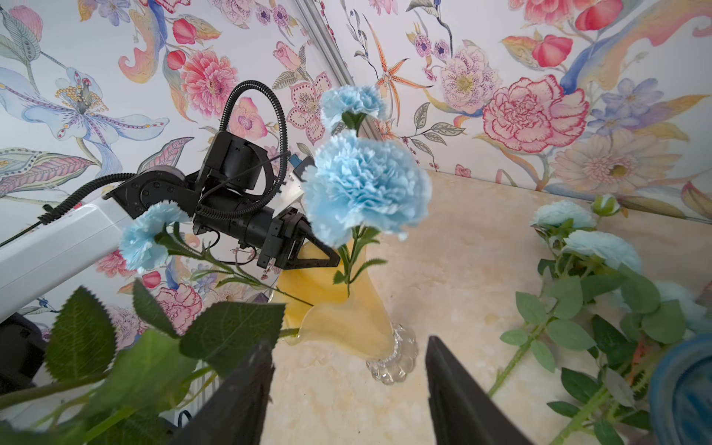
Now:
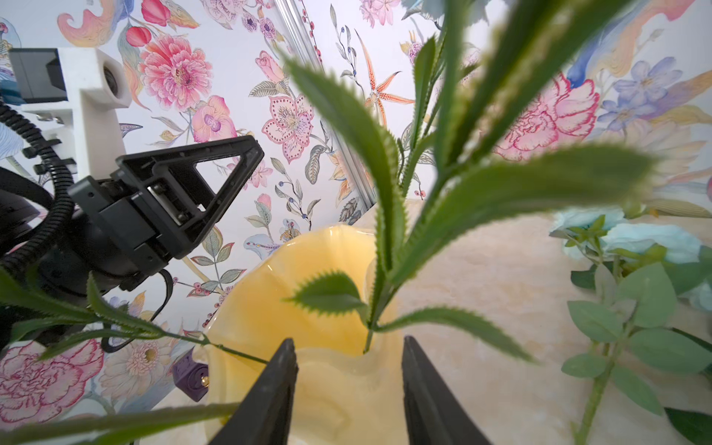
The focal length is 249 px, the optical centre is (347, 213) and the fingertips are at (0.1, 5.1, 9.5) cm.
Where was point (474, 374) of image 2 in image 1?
[445, 332]
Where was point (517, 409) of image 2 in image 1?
[467, 358]
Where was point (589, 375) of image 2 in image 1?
[516, 344]
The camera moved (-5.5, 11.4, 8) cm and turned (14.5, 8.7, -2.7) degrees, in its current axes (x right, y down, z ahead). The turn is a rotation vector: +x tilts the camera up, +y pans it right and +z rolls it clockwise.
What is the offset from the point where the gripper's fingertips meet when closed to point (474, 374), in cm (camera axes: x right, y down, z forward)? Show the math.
Same point in image 1: (445, 332)
Lens distortion: small
Without the rotation = (445, 332) rotated by (-14.5, -8.7, 2.7) degrees = (408, 418)
Shift in x = 408 − 474 = -66 px
Pixels from centre = 408 − 347 = 61 px
Depth = (focal length × move right − pixels from centre × move ahead) ÷ shift = (249 × (-5.5) − 61 × 8) ÷ (-66) = (-1369.5 − 488) ÷ (-66) = -1857.5 ÷ (-66) = 28.1 cm
Right of the camera ≈ 14.3 cm
Down from the camera ≈ 16.9 cm
Offset = (right, down, depth) − fingertips = (14.3, 16.9, 28.1) − (0.1, 5.1, 9.5) = (14.2, 11.8, 18.6) cm
Would the fingertips close on that exact spot? no
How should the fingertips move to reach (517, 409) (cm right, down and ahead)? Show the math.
Same point in image 1: (467, 358)
Lens distortion: small
Without the rotation = (467, 358) rotated by (-14.5, -8.7, 2.7) degrees = (433, 451)
Shift in x = 433 − 517 = -84 px
Pixels from centre = 433 − 347 = 86 px
Depth = (focal length × move right − pixels from centre × move ahead) ÷ shift = (249 × (-5.5) − 86 × 8) ÷ (-84) = (-1369.5 − 688) ÷ (-84) = -2057.5 ÷ (-84) = 24.5 cm
Right of the camera ≈ 16.7 cm
Down from the camera ≈ 18.1 cm
Offset = (right, down, depth) − fingertips = (16.7, 18.1, 24.5) − (0.1, 5.1, 9.5) = (16.6, 13.0, 15.0) cm
Would the fingertips close on that exact spot? no
